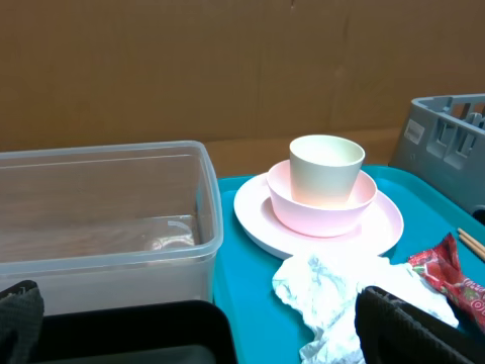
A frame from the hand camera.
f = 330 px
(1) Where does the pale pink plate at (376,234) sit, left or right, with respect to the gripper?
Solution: right
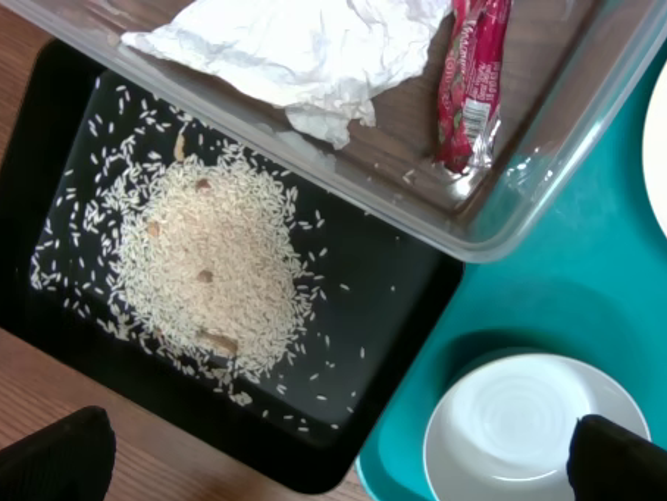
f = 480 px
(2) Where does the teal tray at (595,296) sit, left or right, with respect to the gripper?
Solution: right
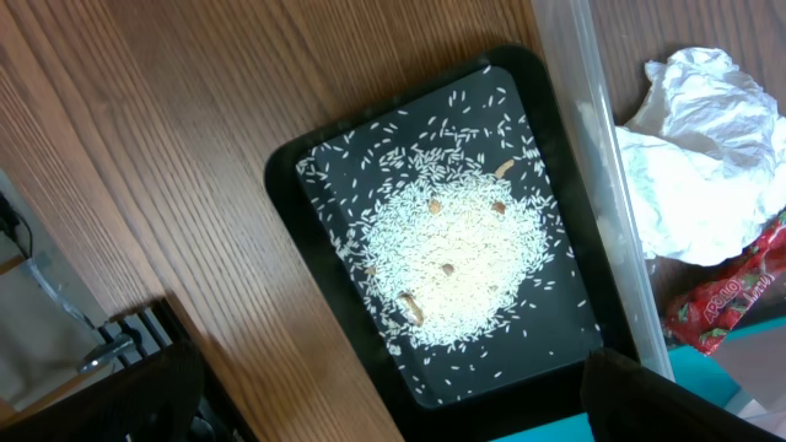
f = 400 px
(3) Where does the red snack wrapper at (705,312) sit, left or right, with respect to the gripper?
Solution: right
